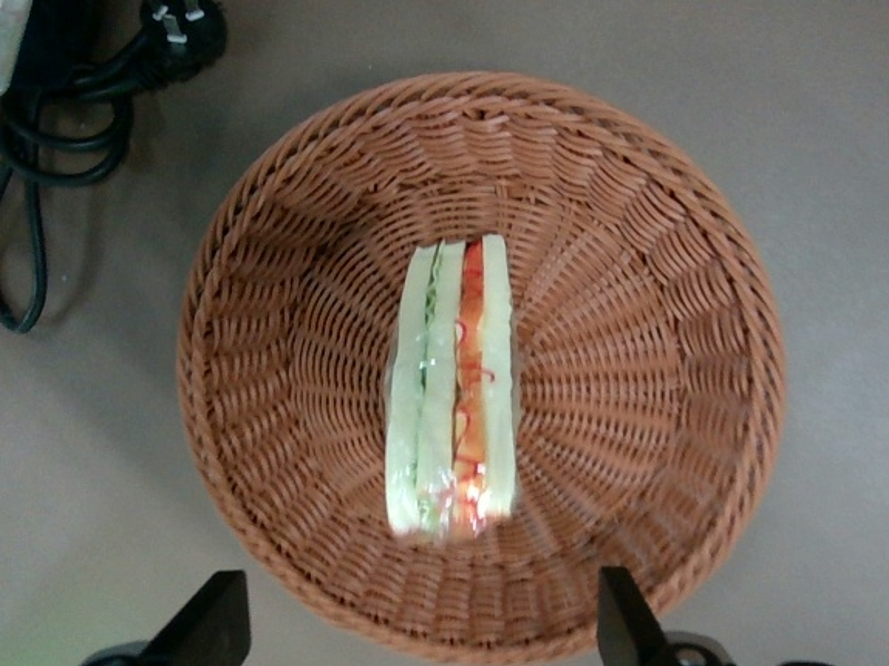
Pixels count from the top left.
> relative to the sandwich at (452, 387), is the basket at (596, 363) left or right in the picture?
Right.
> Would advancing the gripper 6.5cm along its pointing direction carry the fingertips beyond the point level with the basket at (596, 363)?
No.
